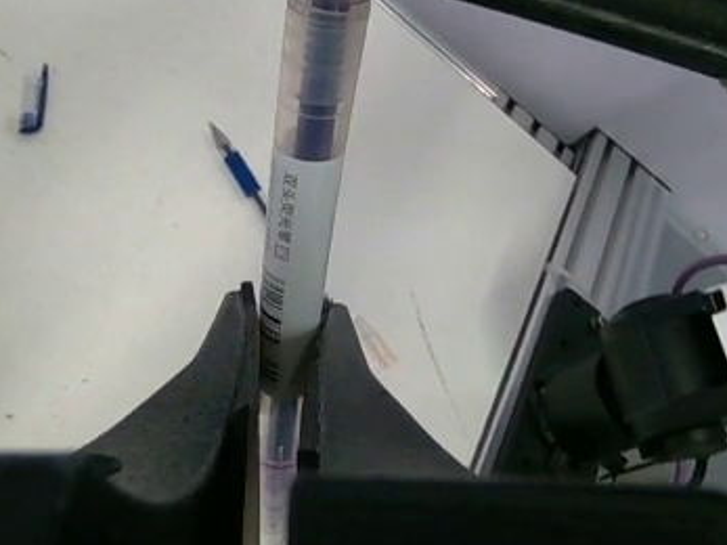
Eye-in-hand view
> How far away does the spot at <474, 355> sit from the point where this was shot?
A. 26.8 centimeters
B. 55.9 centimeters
B
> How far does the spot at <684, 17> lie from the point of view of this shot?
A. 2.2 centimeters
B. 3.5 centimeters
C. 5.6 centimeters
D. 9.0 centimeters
D
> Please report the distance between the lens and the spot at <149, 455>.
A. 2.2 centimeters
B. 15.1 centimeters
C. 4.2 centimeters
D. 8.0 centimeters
D
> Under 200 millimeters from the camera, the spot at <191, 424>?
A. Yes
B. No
A
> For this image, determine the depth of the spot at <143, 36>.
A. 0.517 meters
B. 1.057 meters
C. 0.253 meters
A
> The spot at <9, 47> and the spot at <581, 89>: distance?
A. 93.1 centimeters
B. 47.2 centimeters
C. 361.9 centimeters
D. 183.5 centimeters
B
